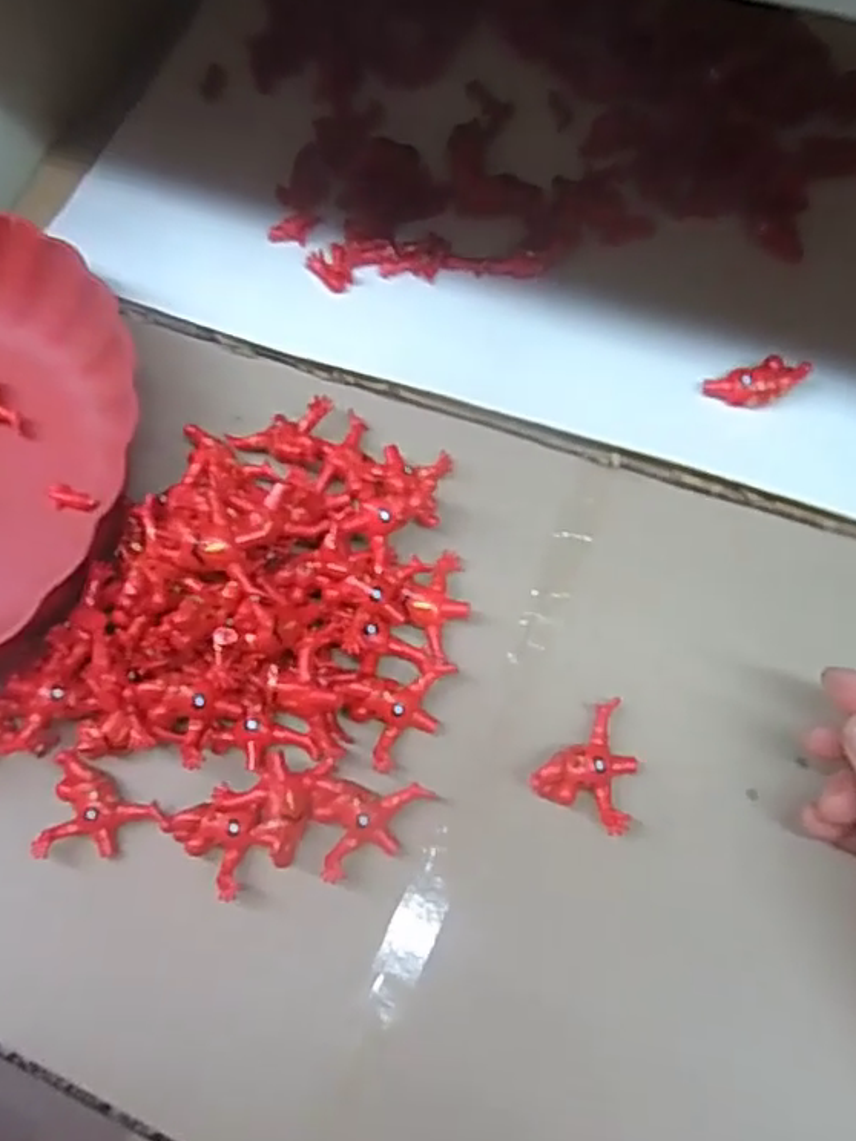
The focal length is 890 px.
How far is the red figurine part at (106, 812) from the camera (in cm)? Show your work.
Endpoints: (32, 852), (163, 814)
Actual span ≈ 5.3 cm
Apparent span = sqrt((163 - 32)^2 + (852 - 814)^2) = 136 px
Distance from the camera = focal length * actual span / apparent span = 890 * 5.3 / 136 = 34.7 cm
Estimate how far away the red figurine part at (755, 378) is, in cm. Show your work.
Endpoints: (711, 399), (809, 363)
Actual span ≈ 4.5 cm
Apparent span = sqrt((809 - 711)^2 + (399 - 363)^2) = 104 px
Distance from the camera = focal length * actual span / apparent span = 890 * 4.5 / 104 = 38.5 cm
